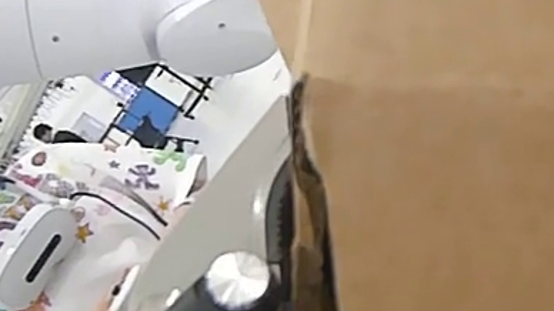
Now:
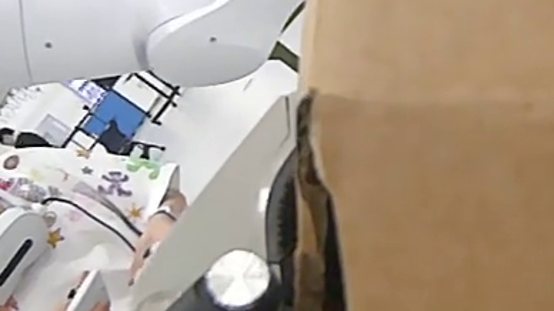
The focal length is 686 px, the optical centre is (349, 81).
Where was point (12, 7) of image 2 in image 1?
[17, 2]
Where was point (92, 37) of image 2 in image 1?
[99, 29]
